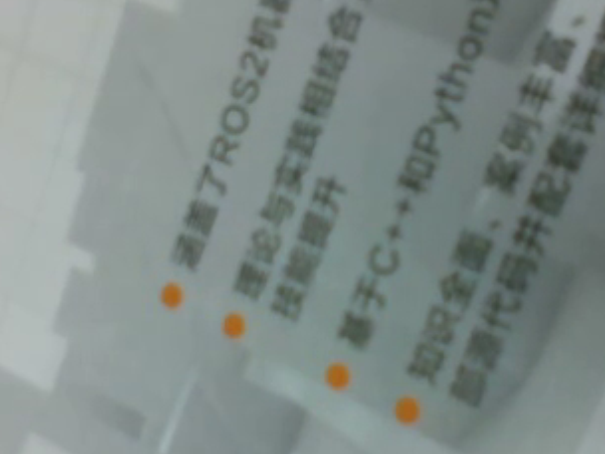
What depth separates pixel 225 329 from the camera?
0.117m

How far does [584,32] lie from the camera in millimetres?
105

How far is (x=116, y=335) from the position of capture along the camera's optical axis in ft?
0.399

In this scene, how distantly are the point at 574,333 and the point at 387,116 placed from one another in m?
0.026

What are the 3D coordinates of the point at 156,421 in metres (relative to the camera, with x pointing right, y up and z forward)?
(-0.015, -0.019, 0.120)

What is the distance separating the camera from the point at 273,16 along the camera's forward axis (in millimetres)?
116

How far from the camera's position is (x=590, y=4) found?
10.5cm

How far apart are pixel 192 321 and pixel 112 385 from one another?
11 millimetres

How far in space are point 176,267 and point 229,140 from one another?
1.4cm

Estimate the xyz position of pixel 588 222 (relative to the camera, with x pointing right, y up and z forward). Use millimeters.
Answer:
(25, 0, 104)

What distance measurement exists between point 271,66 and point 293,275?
20mm

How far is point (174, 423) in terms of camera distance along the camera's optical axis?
0.119 metres

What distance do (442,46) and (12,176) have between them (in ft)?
0.155

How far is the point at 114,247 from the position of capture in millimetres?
122

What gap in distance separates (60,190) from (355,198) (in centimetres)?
3.2

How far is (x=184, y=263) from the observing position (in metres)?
0.119

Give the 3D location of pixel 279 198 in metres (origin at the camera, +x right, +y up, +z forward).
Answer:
(-0.002, 0.003, 0.115)

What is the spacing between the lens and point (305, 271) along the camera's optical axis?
4.47 inches
